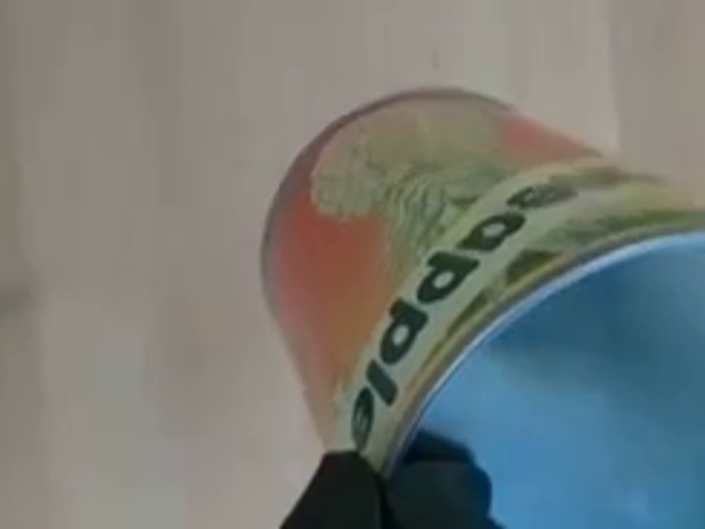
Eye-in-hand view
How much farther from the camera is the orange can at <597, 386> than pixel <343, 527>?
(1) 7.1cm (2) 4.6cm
(2)
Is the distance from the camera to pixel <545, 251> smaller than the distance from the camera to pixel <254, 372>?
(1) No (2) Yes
(2)
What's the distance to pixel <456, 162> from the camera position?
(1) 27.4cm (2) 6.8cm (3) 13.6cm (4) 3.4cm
(3)
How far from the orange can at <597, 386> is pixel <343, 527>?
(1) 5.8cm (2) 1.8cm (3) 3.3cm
(1)
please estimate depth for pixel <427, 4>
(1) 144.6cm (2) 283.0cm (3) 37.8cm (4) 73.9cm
(3)
